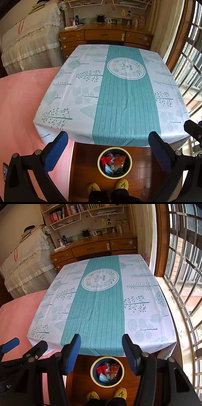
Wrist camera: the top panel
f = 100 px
How far is the trash at (113, 163) from where the picture was taken?
Answer:
Maybe 0.633 m.
What's the camera depth reading for the round cream-rimmed dark bin at (102, 169)?
Answer:
Approximately 0.564 m.
How far is the spot at pixel (164, 151) from me, looking through this camera?
Answer:
0.063 m or so.
Where along the depth axis is the spot at pixel (71, 47), counting from the camera?
Answer:
Around 1.100 m.
